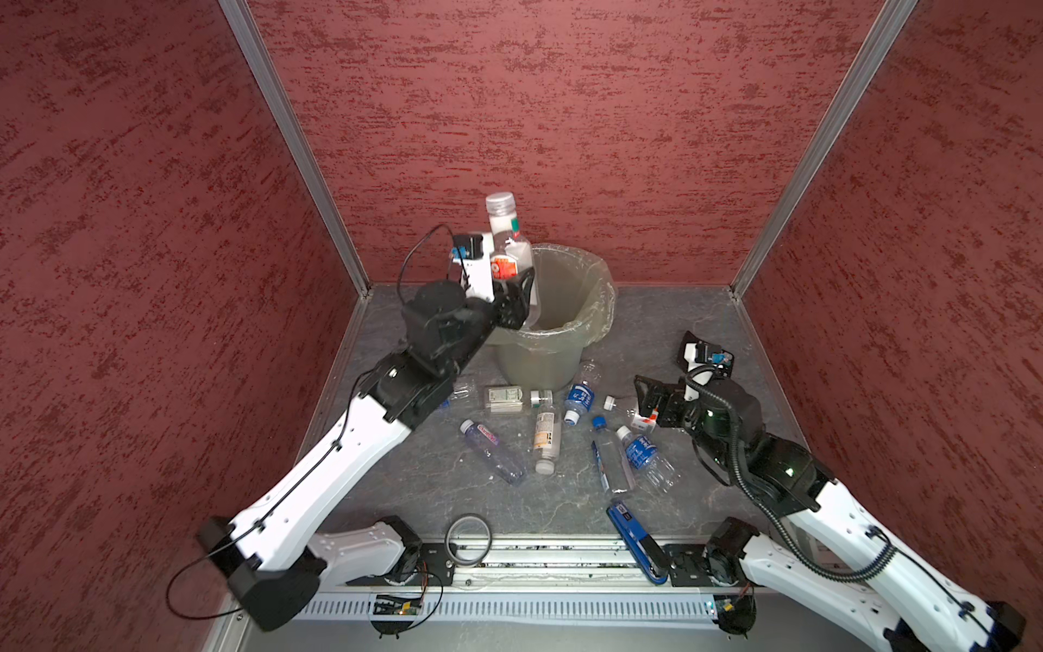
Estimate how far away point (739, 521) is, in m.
0.69
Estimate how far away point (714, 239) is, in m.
1.13
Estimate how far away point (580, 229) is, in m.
1.10
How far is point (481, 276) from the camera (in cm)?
51.5
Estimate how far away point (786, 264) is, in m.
1.05
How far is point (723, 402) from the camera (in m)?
0.47
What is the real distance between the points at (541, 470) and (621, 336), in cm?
45.4
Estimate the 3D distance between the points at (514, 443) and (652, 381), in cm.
41.6
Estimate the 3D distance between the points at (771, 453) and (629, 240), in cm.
74.1
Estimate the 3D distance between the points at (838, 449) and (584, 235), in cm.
79.1
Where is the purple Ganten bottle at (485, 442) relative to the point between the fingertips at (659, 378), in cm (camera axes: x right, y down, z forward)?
-33.7, 16.1, 15.0
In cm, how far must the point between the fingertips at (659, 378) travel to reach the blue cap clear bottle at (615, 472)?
27.3
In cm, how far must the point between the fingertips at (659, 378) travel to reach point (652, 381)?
9.4
